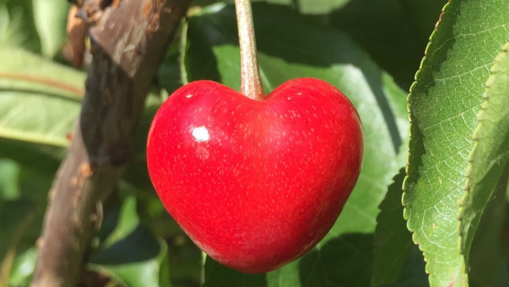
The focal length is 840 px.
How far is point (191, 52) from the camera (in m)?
0.13
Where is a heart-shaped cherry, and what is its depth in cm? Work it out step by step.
Location: (255, 168)
Endpoints: (150, 176), (361, 159)
Apparent size = sqrt((361 - 150)^2 + (176 - 159)^2) = 212 px
Actual size: about 2.6 cm
Distance = focal length * actual size / apparent size = 840 * 2.6 / 212 = 10.3 cm
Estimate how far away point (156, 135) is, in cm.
10.6
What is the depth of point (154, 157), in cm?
10.7
